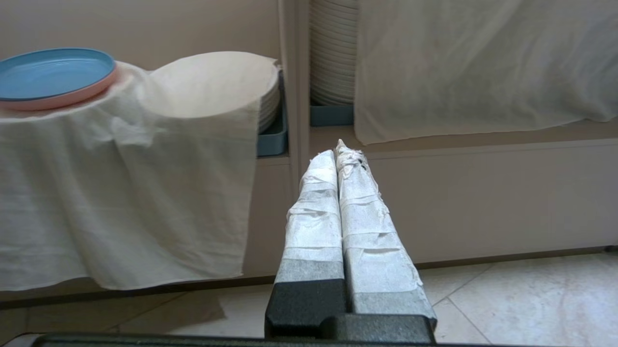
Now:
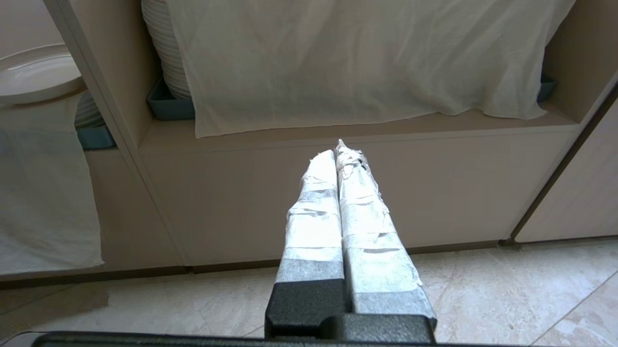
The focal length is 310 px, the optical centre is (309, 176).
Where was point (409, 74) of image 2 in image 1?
[567, 81]
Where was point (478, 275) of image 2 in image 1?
[592, 281]
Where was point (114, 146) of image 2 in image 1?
[283, 153]
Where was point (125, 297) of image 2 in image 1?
[242, 306]
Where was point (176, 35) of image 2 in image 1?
[358, 41]
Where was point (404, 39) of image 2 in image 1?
[572, 46]
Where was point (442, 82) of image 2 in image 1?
[597, 89]
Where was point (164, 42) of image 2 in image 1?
[335, 47]
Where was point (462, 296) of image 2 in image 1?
[583, 303]
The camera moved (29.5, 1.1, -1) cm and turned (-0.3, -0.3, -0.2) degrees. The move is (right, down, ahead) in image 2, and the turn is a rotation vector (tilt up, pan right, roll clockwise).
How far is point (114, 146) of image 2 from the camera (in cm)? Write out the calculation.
Same point in image 1: (283, 153)
Lens distortion: small
With the camera's turn undone = (283, 153) rotated by (0.3, 0.3, 0.2) degrees = (285, 151)
Disparity in x = 285 − 114 = 171 px
Pixels from centre = 285 − 309 = -24 px
Depth = (focal length × move right − pixels from centre × move ahead) ÷ disparity = (310 × 29.5 − (-24) × (-1)) ÷ 171 = (9145 − 24) ÷ 171 = 9121 ÷ 171 = 53.3 cm
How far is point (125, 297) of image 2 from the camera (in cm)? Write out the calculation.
Same point in image 1: (242, 306)
Lens distortion: small
With the camera's turn undone = (242, 306) rotated by (0.3, 0.3, 0.2) degrees = (243, 304)
Disparity in x = 243 − 125 = 118 px
Pixels from centre = 243 − 309 = -66 px
Depth = (focal length × move right − pixels from centre × move ahead) ÷ disparity = (310 × 29.5 − (-66) × (-1)) ÷ 118 = (9145 − 66) ÷ 118 = 9079 ÷ 118 = 76.9 cm
